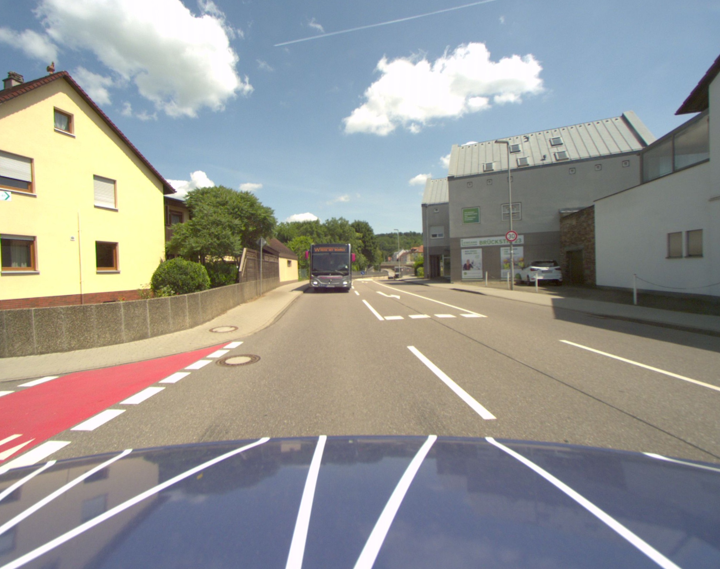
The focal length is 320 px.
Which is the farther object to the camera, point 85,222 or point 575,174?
point 575,174

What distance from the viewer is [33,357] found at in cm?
597

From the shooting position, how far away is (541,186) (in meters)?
24.7

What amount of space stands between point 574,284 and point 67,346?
2638 centimetres

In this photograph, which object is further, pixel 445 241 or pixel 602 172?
pixel 445 241

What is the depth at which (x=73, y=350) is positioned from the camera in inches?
247

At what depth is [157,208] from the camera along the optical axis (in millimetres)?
14800

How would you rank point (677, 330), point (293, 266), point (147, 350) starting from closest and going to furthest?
point (147, 350), point (677, 330), point (293, 266)

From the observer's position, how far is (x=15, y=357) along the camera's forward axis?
590 centimetres

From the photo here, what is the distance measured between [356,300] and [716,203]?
1251 cm

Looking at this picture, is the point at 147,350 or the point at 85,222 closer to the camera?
the point at 147,350

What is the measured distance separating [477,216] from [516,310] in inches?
623

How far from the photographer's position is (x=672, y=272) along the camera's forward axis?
1331 centimetres

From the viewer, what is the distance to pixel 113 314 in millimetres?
6666

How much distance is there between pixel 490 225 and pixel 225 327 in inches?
889

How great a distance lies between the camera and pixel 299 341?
7.59 m

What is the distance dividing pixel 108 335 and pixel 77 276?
23.5 feet

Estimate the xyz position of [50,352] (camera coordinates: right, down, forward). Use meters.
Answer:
(-6.46, 1.43, 6.11)

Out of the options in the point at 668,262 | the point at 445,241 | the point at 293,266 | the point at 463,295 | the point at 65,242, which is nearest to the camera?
the point at 65,242

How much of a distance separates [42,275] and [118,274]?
9.09 feet

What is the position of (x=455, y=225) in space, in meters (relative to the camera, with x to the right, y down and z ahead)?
(7.39, -4.72, 26.88)

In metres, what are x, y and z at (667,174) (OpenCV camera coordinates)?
(11.39, -4.16, 13.51)

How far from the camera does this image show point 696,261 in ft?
40.3
